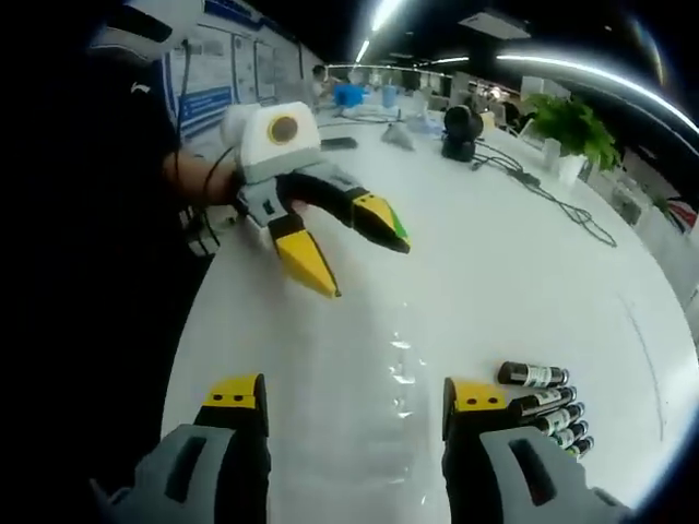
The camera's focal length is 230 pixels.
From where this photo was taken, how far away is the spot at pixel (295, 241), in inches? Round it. 5 inches or so.
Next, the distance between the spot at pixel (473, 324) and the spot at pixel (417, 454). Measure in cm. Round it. Around 11 centimetres, point to point.
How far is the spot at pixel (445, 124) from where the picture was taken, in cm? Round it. I'd estimate 43 centimetres.
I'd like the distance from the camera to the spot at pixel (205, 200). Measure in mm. The depth is 256 millimetres.
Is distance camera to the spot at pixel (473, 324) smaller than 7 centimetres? No
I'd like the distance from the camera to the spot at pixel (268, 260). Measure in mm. Approximately 216 millimetres.
